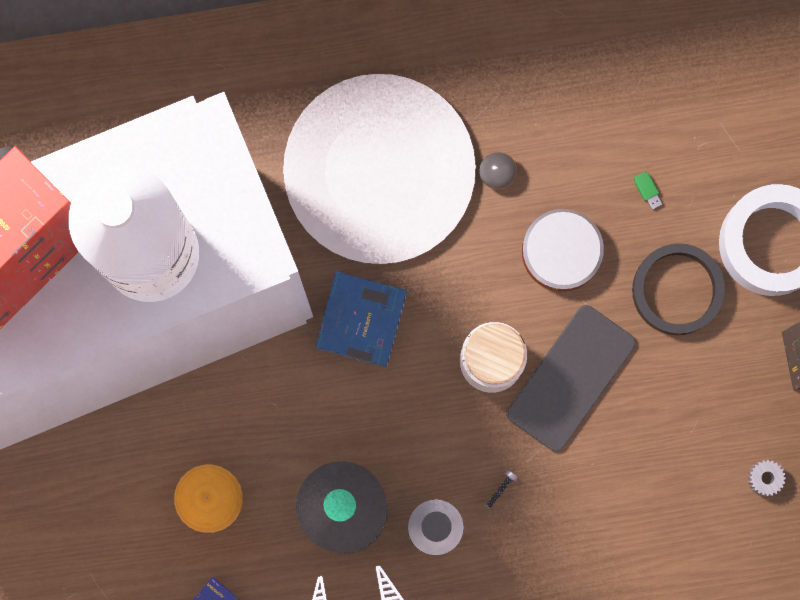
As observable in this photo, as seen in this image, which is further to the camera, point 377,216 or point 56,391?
point 377,216

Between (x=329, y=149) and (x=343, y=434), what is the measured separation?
0.304 meters

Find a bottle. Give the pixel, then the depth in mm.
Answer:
(435, 527), 2604 mm

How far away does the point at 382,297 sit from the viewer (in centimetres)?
276.7

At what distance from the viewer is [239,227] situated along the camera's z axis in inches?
92.75

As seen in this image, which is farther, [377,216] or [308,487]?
[377,216]

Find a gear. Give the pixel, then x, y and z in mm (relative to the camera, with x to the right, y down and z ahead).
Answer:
(774, 474), at (392, 183, 2755)

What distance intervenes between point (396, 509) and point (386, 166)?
0.364 meters

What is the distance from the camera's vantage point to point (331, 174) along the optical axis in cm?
280.4

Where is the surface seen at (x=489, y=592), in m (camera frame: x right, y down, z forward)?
(0.094, 0.307, 2.764)

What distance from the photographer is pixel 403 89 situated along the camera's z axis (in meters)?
2.801

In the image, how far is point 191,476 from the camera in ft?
8.929

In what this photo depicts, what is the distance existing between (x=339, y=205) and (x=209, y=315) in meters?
0.454

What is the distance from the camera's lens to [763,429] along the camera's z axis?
2.782 m

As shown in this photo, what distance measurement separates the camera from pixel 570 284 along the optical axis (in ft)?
9.060

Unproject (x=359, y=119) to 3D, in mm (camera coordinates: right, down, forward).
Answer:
(-43, -193, 2809)

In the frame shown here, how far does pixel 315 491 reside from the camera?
2512mm

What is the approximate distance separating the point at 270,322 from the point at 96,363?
0.297 metres
